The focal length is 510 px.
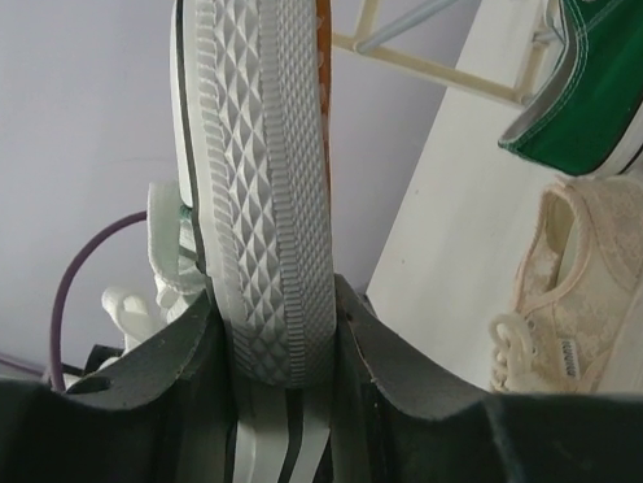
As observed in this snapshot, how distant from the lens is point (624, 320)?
297 mm

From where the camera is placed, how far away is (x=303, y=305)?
0.331 ft

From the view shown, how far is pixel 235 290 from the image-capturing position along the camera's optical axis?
3.97 inches

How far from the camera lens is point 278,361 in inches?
4.14

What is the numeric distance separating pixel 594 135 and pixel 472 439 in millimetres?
328

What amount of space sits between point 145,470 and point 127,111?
0.719 meters

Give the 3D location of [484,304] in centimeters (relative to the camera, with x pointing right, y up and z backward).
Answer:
(15.7, -6.0, -50.4)

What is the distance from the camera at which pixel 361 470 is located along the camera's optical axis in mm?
69

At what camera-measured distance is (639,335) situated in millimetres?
299

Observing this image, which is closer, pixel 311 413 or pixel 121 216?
pixel 311 413

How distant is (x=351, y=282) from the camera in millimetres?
856

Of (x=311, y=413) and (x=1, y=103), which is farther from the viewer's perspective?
(x=1, y=103)

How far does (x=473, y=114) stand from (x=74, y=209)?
1.901ft

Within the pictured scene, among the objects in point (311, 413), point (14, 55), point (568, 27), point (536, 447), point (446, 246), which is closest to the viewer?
point (536, 447)

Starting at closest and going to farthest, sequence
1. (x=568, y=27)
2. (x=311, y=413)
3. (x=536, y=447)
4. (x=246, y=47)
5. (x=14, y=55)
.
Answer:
(x=536, y=447) → (x=246, y=47) → (x=311, y=413) → (x=568, y=27) → (x=14, y=55)

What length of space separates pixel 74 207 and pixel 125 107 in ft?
0.575

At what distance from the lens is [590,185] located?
30.4 centimetres

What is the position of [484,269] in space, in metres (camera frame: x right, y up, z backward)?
(0.161, -0.027, -0.515)

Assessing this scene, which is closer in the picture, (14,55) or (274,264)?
(274,264)

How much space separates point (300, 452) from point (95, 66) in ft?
2.251

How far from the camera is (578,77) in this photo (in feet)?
1.013

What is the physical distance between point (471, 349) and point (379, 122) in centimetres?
37.5

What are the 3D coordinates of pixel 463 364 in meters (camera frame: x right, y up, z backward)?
(0.140, -0.121, -0.515)
